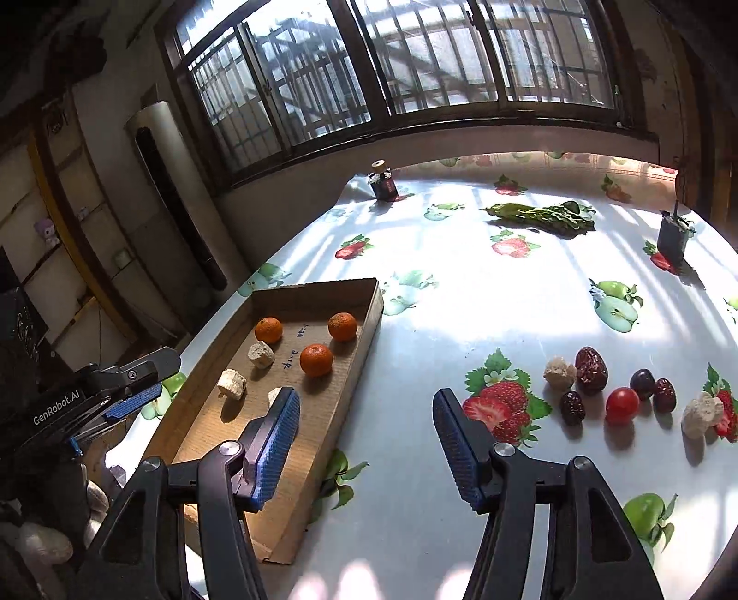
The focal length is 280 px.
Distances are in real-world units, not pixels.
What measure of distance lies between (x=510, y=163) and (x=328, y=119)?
120.1 cm

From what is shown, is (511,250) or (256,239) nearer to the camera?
(511,250)

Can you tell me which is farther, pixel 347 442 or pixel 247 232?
pixel 247 232

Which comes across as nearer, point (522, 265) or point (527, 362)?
point (527, 362)

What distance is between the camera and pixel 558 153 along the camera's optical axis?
43.1 cm

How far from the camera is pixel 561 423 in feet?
0.551

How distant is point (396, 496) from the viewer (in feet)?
0.567

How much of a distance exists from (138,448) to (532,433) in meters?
0.440

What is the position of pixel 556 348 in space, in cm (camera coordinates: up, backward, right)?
(-2.7, -21.7, 17.7)

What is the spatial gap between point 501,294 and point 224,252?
76.15 inches

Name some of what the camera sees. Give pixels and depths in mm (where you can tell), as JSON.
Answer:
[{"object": "shallow cardboard tray", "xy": [369, 318], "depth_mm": 278}, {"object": "dark box", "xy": [671, 237]}, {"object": "cherry tomato", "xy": [622, 404]}, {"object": "small dark bottle", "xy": [382, 183], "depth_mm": 612}]

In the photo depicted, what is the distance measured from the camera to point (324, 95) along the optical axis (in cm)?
117.1

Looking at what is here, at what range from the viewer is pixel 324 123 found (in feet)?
4.274

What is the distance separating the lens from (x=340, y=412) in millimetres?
219

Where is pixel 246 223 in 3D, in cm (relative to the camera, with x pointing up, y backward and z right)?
(67.9, -181.8, -83.8)

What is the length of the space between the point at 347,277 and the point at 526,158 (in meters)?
0.490

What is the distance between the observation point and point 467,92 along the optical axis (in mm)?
936

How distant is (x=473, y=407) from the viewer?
0.683 ft
